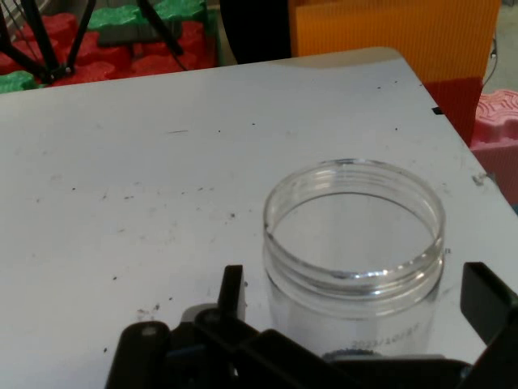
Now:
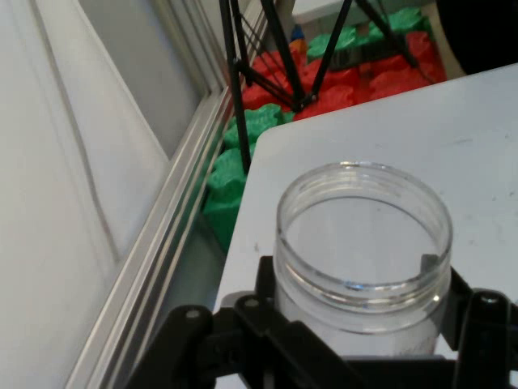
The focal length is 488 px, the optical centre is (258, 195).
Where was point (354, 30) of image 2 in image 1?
[137, 9]
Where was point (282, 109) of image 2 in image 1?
[33, 78]
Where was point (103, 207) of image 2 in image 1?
out of view
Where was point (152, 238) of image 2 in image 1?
out of view
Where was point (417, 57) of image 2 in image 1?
[183, 46]
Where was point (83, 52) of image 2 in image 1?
out of view
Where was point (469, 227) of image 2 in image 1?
[148, 218]
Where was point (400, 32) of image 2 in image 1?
[179, 18]
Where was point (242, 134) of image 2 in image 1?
out of view
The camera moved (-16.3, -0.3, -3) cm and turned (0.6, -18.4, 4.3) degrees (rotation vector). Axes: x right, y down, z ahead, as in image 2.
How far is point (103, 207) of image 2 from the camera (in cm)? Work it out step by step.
In image 1: out of view, so can't triangulate
Estimated depth ≈ 71.3 cm
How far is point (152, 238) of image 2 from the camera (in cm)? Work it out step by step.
In image 1: out of view, so can't triangulate
Estimated depth ≈ 71.0 cm
